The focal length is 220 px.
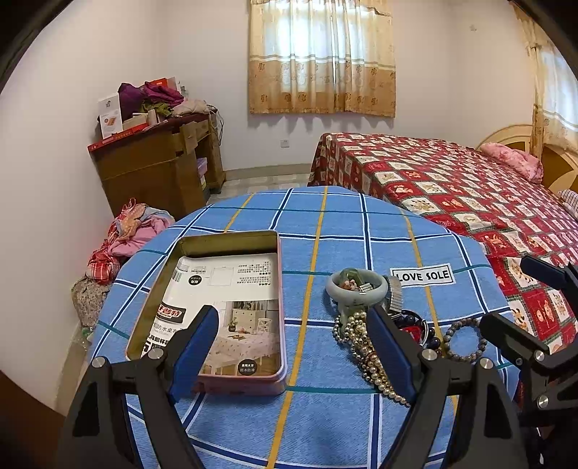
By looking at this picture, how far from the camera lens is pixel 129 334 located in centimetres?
20.0

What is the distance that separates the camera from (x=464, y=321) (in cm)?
19.2

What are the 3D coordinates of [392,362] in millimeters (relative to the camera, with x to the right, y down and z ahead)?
(41, 46, 75)

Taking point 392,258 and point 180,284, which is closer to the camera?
point 180,284

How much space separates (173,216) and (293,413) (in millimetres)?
1307

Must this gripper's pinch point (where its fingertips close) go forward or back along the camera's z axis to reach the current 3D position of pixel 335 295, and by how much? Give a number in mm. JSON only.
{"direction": "forward", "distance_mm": 99}

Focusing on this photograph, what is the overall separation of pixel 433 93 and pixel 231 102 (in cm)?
219.3

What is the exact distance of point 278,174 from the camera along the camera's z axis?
7.487 feet

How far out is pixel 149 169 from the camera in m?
0.98

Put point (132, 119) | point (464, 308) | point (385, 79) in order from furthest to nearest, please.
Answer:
point (385, 79) → point (132, 119) → point (464, 308)

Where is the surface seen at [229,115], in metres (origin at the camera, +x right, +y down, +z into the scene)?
(-0.603, -1.304, 1.828)

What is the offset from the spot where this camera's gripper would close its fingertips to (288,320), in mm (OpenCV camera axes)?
(-4, 44, 106)

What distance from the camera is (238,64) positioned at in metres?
1.50

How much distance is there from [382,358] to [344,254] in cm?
23.7

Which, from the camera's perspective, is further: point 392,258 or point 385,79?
point 385,79

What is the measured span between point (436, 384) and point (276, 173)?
238.0cm

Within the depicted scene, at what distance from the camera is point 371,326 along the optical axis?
10.4 centimetres

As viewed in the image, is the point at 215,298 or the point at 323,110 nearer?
the point at 215,298

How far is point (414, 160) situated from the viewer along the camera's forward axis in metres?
0.79

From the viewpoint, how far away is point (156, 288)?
0.721 ft

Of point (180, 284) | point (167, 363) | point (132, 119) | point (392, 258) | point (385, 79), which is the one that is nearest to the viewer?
point (167, 363)

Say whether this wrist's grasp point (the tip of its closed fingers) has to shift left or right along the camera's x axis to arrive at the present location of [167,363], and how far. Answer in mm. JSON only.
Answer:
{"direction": "left", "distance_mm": 45}

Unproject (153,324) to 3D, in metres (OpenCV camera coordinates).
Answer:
(-0.156, 0.086, 0.205)

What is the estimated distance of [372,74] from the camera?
5.161 feet

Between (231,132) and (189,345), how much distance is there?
2.29 meters

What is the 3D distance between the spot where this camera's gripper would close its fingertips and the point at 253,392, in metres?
0.10

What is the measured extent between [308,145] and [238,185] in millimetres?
823
